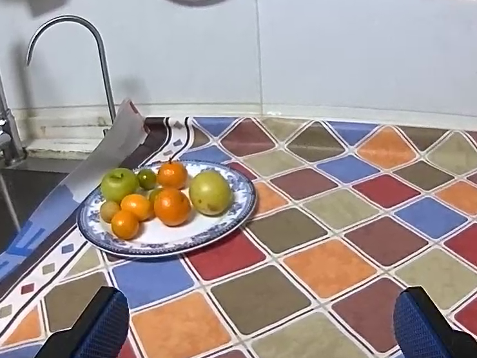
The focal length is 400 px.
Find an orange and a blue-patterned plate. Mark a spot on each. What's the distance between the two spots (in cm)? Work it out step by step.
Orange: pixel (171, 202), depth: about 43.0 cm
Blue-patterned plate: pixel (156, 240), depth: about 41.7 cm
Difference in the image plane: about 4.3 cm
Depth difference = 43.0 - 41.7 = 1.3 cm
Distance = sqrt(difference in the image plane^2 + depth difference^2) = sqrt(4.3^2 + 1.3^2) = 4.5 cm
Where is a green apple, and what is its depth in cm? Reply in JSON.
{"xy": [120, 182], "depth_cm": 46.4}
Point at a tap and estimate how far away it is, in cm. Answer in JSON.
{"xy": [6, 141], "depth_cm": 65.6}
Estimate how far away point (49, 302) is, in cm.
33.4
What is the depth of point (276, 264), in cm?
38.2
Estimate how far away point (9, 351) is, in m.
0.28
